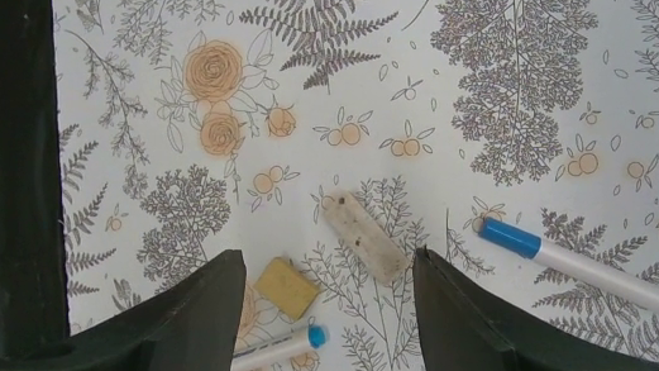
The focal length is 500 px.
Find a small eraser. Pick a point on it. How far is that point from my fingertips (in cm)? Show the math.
Where the fingertips would meet: at (327, 260), depth ≈ 14.9 cm
Small eraser: at (358, 229), depth ≈ 27.8 cm
Ahead = object depth - fingertip depth = 27.8 - 14.9 = 12.9 cm
Right of the fingertips ≈ 1.6 cm
Down from the fingertips ≈ -0.1 cm
Straight-line distance = √(ahead² + right² + down²) = √(12.9² + 1.6² + (-0.1)²) = 13.0 cm
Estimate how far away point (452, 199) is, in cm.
28.1
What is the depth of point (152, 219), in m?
0.314
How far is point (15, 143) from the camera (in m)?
0.338
